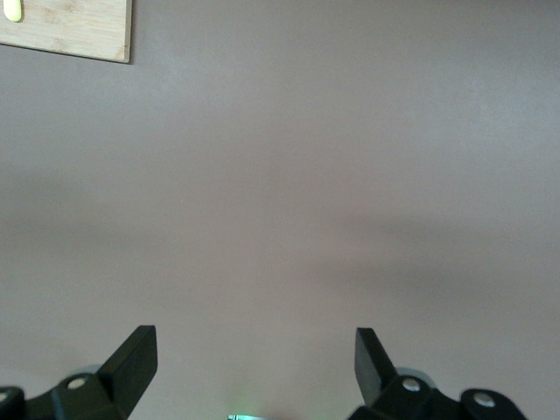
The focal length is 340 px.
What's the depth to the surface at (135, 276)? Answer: That's 0.596 metres.
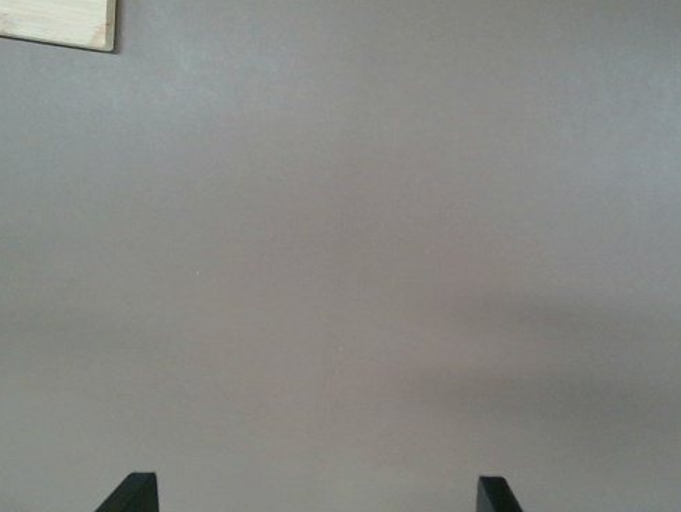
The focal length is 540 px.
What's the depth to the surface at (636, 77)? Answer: That's 0.506 metres.
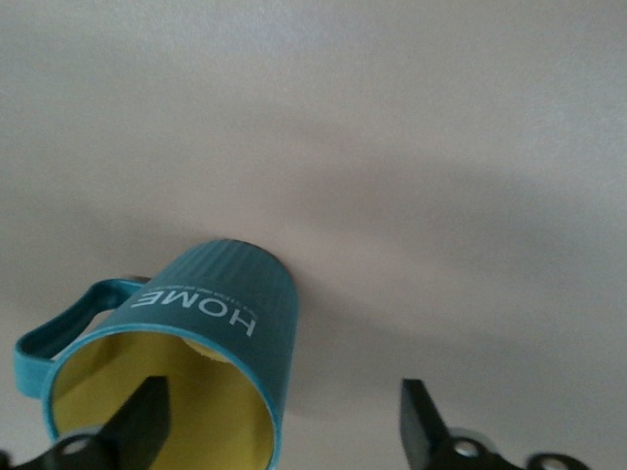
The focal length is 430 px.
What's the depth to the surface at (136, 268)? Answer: That's 0.233 metres.
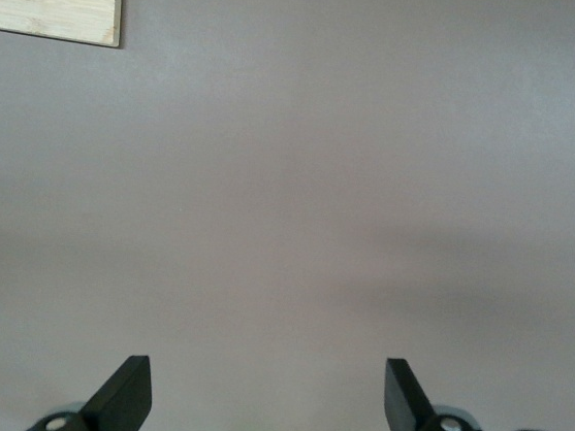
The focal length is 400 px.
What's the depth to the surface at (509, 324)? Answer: That's 0.574 metres.
